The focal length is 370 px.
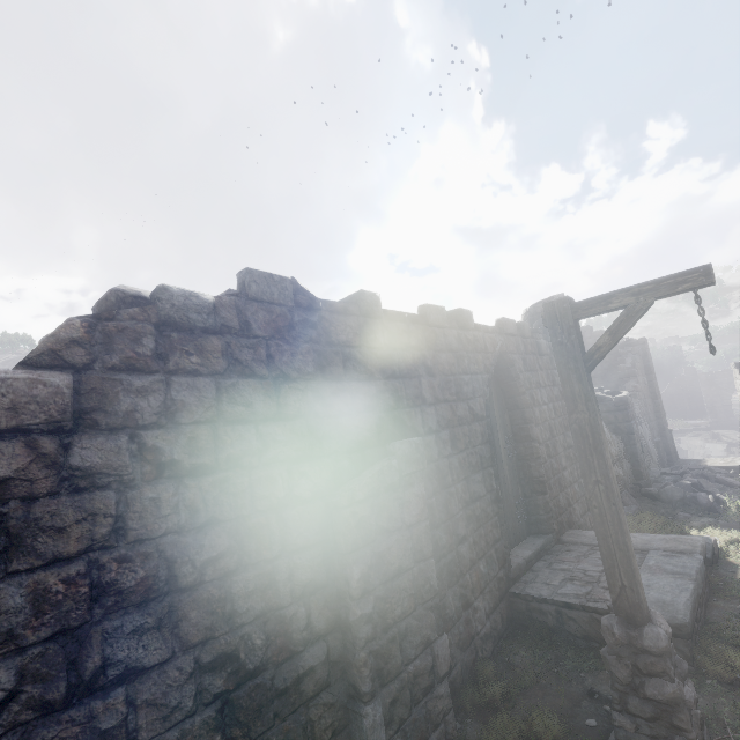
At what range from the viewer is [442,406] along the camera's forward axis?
19.0 feet

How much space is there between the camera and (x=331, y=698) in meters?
3.43

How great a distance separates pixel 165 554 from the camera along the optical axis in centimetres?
274

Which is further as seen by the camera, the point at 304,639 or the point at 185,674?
the point at 304,639

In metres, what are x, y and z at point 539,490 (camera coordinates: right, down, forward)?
(3.65, 2.60, 7.97)

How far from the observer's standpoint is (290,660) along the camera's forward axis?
10.6ft

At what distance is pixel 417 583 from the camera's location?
4.22 m

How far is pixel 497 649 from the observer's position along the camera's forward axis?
5.63m

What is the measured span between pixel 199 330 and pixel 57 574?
195 cm

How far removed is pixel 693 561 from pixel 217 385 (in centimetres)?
797

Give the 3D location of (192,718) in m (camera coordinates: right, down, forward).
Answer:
(-1.27, 2.49, 2.64)

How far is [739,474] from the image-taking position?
57.5ft

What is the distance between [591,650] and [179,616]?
19.2ft

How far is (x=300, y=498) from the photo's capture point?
11.9 ft

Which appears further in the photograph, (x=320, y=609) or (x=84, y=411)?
(x=320, y=609)

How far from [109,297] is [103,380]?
810 millimetres

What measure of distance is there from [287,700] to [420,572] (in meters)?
1.77

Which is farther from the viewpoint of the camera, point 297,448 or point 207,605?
point 297,448

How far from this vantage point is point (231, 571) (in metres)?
3.04

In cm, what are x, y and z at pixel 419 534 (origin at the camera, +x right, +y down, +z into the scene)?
(58, 195, 437)

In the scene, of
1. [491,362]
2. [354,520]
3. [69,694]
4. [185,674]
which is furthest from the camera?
[491,362]

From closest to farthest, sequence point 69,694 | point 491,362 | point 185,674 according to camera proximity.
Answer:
point 69,694 < point 185,674 < point 491,362

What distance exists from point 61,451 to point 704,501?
15.4 m
